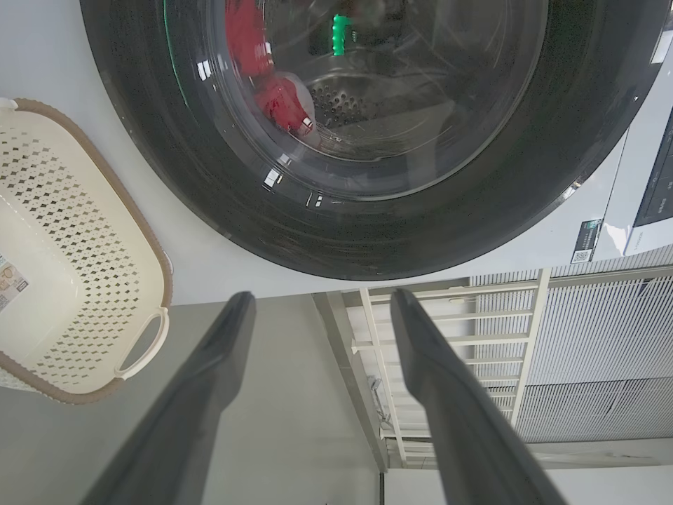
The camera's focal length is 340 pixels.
[request] What depth does the camera see the basket at pixel 84,231 at (m)?
[reply] 0.470
[request] Could you estimate how much farther pixel 244,277 is from the camera than pixel 605,50 (m)?
[reply] 0.242
[request] Distance, the basket at pixel 84,231 to the door at pixel 504,196 (m)?
[reply] 0.551
[request] Is the distance from the camera to the door at pixel 504,196 smaller than the distance from the camera to pixel 488,367? Write 1 for yes and 0 for no.
[reply] 1
[request] What distance is pixel 615,211 from the camera at (m)?
[reply] 0.421
[request] Could you estimate how far pixel 361,73 is from the camera (m)?
[reply] 0.420
[request] Report the depth difference of pixel 642,475 with respect to pixel 308,200. Answer in m.
[reply] 2.262
